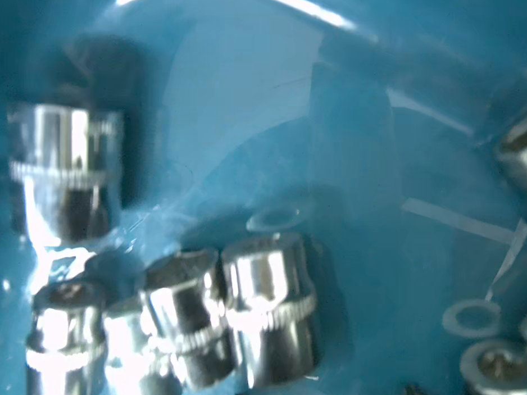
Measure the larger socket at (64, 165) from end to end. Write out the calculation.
Physical size ≈ 2.6 cm
Endpoints: (64, 105), (64, 246)
Size in the image = 246 - 105 = 141 px
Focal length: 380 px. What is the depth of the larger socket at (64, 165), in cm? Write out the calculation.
Distance from the camera = focal length * physical size / size in the image = 380 * 2.6 / 141 = 7.0 cm
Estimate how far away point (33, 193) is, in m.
0.072
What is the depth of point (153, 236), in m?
0.091
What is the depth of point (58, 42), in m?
0.074
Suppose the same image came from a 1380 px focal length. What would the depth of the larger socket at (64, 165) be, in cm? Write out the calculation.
Distance from the camera = focal length * physical size / size in the image = 1380 * 2.6 / 141 = 25.4 cm
